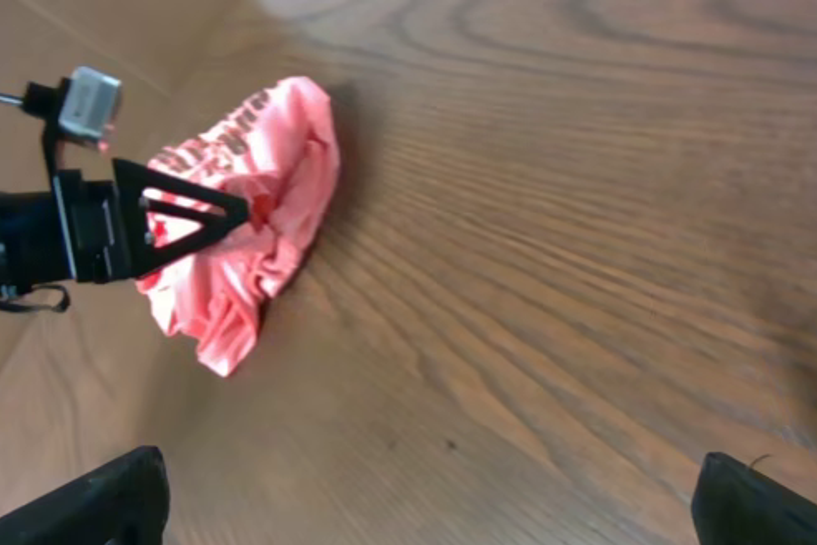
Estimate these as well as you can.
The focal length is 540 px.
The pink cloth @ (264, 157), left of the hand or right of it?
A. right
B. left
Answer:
B.
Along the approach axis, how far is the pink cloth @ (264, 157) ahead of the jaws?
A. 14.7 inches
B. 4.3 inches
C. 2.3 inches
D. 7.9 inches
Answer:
A.
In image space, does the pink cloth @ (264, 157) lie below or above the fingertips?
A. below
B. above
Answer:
B.
